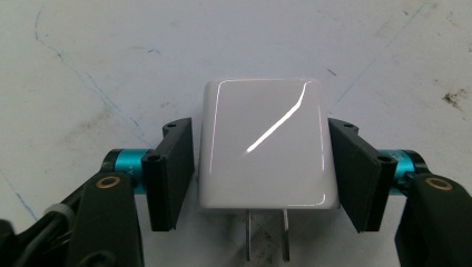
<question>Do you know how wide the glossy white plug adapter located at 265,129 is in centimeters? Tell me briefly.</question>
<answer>I'd say 4.1 cm.</answer>
